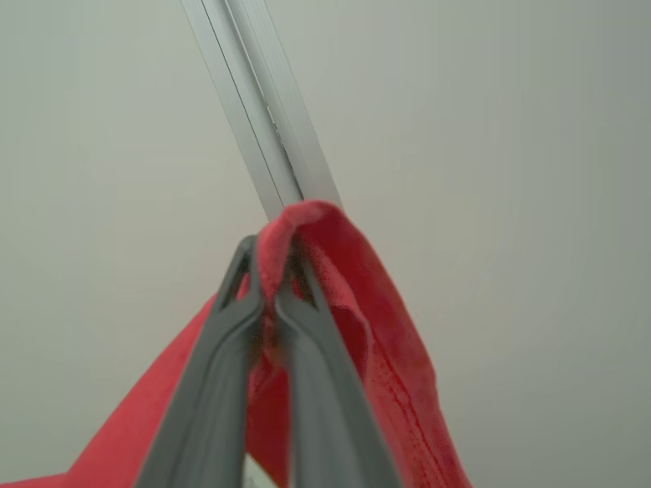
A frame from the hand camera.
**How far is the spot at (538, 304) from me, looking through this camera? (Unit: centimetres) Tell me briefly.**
It's 35.8 cm away.

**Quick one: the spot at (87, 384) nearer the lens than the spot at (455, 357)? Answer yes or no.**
No.

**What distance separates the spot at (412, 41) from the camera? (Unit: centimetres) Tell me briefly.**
I'd say 33.5 cm.

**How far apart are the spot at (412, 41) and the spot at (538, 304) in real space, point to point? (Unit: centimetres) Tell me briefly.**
It's about 24.1 cm.

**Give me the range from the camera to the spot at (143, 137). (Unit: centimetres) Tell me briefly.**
Approximately 39.3 cm.

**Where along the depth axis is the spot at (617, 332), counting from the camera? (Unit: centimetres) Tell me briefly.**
The camera is 35.3 cm from the spot at (617, 332).

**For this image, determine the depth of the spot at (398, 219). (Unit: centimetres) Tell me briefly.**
36.2 cm, roughly.

